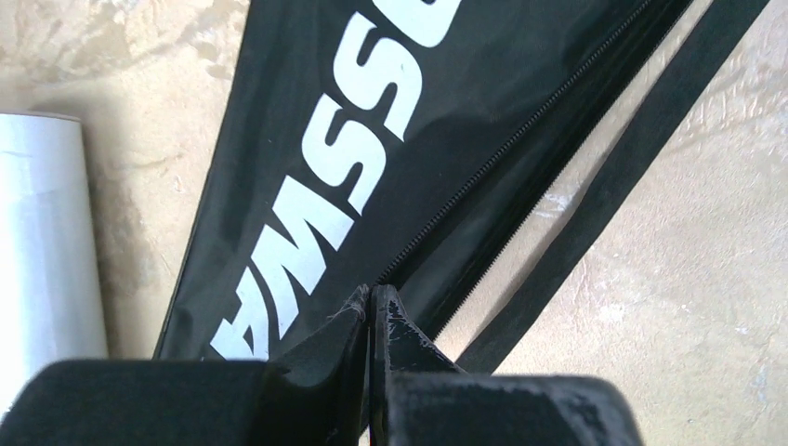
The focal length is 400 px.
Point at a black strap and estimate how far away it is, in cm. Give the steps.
Location: (650, 116)
Edge pixels: (599, 172), (628, 193)
Span in the image = sqrt((628 - 599)^2 + (193 - 172)^2) = 36 px
Physical span ≈ 1.7 cm
Depth = focal length * physical span / span in the image = 400 * 1.7 / 36 = 18.9 cm
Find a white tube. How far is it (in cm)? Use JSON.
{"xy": [50, 297], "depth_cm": 20.2}
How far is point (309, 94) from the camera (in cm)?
20.9
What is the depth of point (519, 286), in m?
0.203
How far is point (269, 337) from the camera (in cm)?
23.9
